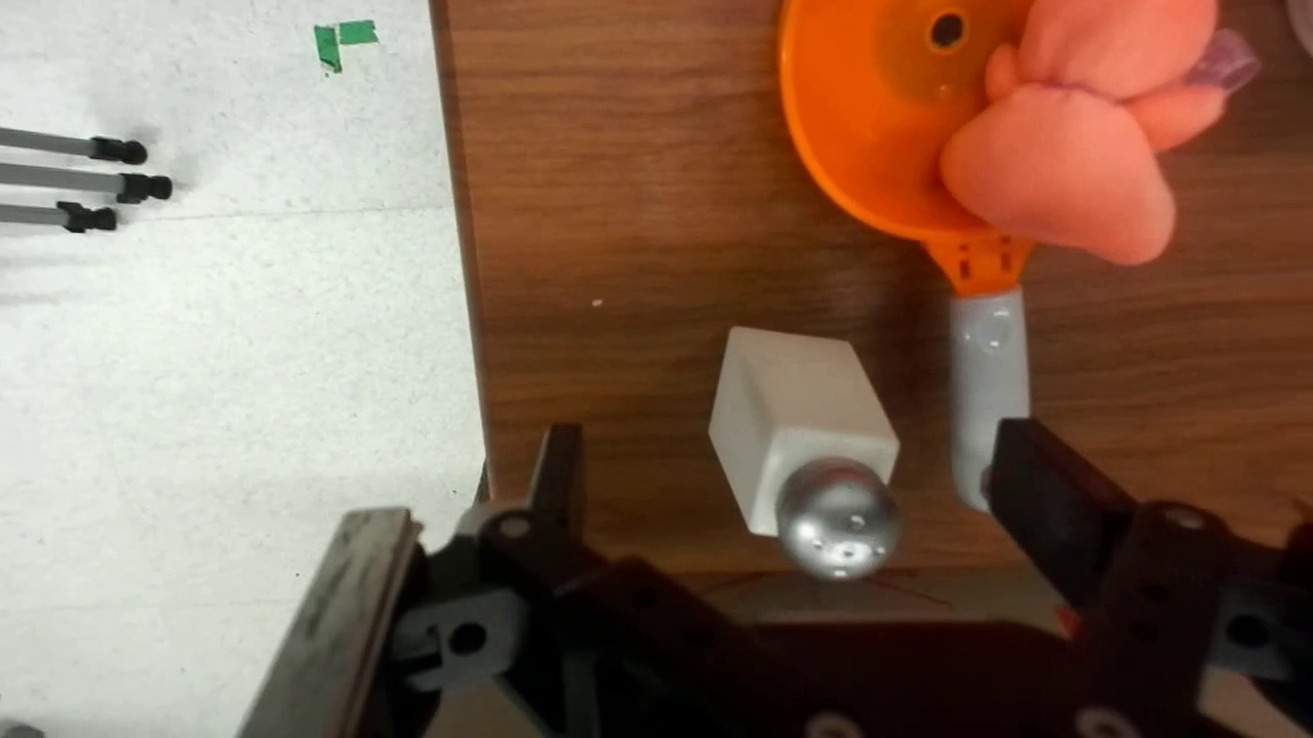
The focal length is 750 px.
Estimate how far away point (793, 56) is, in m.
0.16
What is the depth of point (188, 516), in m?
1.09
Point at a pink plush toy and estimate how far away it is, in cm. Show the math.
Location: (1110, 88)
Edge pixels: (992, 55), (1171, 147)
Apparent span = √((1171 - 992)² + (147 - 55)²) = 201 px
True span ≈ 4.3 cm
Distance = focal length · true span / apparent span = 750 · 4.3 / 201 = 16.0 cm
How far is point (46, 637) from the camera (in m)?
1.17
